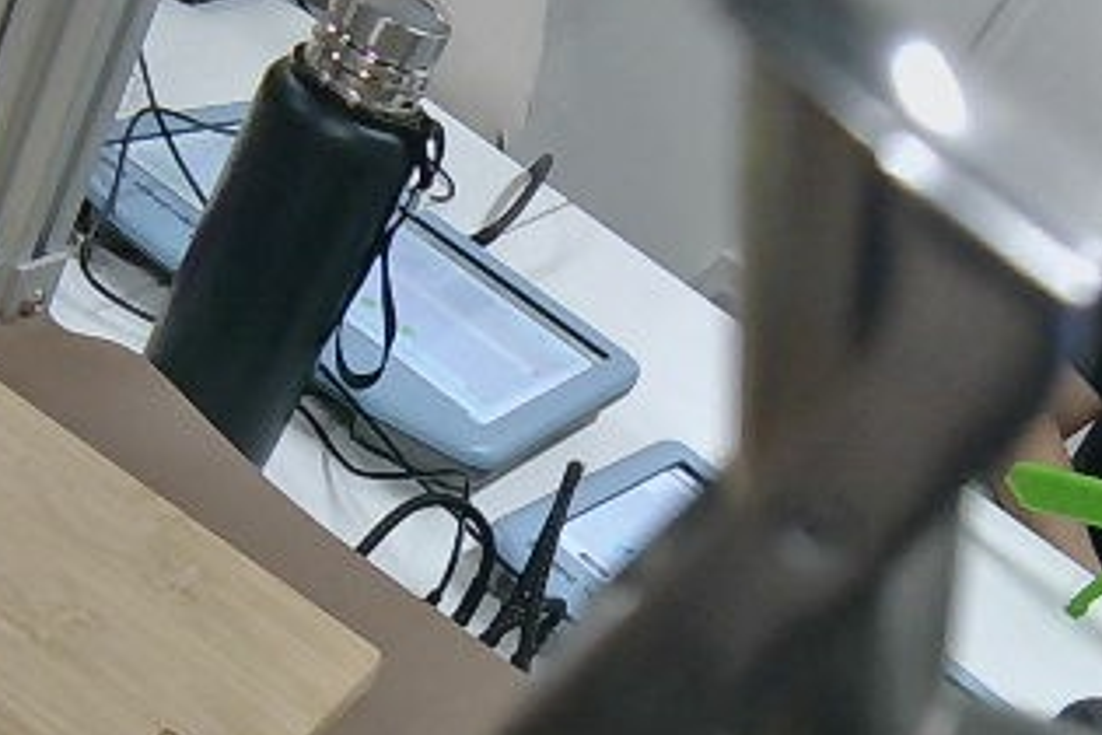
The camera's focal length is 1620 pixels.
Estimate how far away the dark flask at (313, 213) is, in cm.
64.6
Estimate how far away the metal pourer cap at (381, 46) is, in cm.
61.4
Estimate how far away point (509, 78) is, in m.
1.340
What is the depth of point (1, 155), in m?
0.527
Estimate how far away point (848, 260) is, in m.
0.122
